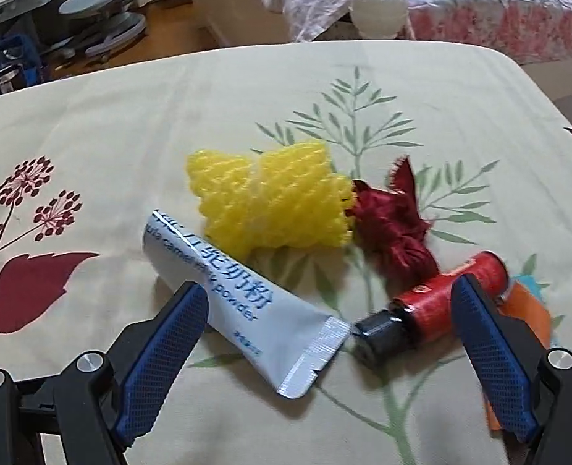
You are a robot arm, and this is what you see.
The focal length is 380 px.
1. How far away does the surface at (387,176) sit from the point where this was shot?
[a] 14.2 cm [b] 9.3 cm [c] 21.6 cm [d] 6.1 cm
c
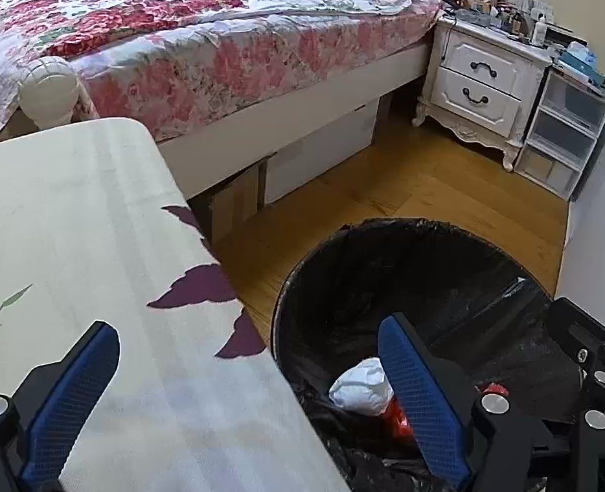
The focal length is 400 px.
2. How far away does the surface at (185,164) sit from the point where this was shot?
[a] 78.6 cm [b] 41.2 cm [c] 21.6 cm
a
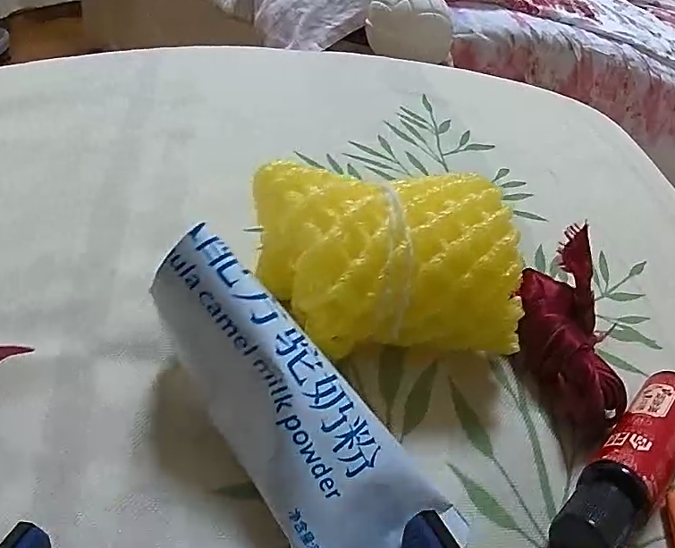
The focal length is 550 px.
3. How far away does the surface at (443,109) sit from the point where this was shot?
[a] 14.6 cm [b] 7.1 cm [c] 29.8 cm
c
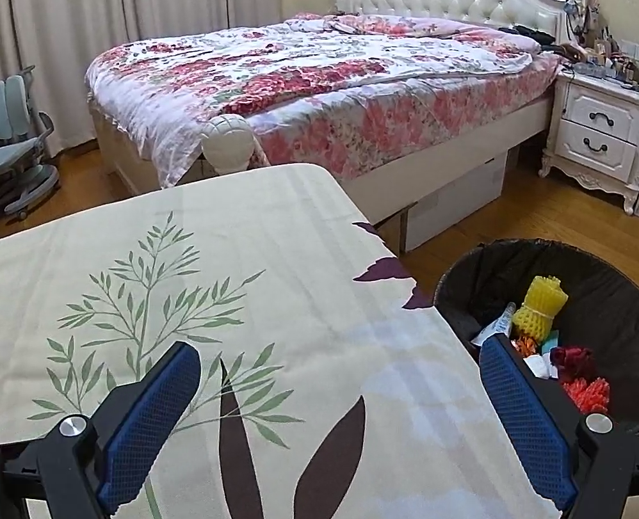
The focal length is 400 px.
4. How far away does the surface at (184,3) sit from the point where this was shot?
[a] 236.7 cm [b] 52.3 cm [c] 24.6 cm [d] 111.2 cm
a
